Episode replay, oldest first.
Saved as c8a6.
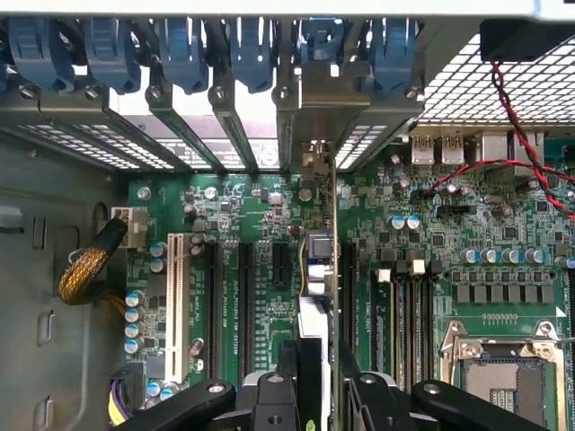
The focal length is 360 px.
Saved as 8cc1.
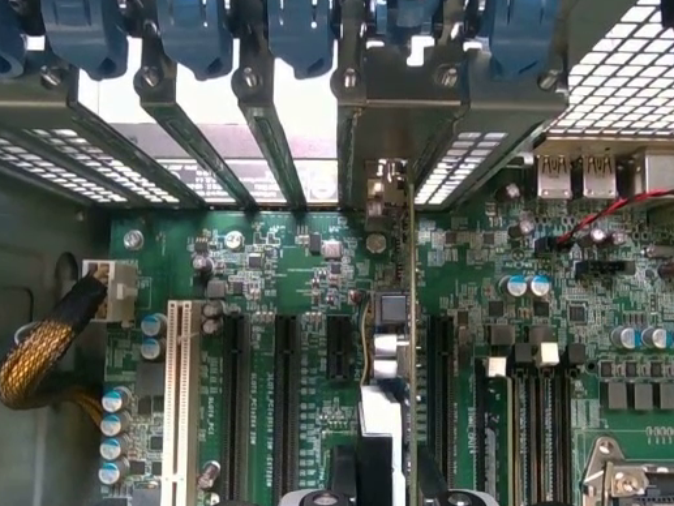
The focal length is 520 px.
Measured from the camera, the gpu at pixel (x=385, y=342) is 142 millimetres away.
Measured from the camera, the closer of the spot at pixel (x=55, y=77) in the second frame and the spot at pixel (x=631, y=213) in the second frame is the spot at pixel (x=55, y=77) in the second frame.
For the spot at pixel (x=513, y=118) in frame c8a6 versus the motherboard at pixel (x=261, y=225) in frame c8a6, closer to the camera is the spot at pixel (x=513, y=118) in frame c8a6.
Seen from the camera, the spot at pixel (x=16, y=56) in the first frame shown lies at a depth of 97 millimetres.
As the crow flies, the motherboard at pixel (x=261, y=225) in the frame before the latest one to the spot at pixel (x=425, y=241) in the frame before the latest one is 102 millimetres.
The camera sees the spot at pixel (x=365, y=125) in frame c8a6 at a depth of 125 millimetres.
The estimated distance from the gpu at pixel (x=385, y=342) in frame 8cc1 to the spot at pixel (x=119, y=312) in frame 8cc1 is 110 millimetres.
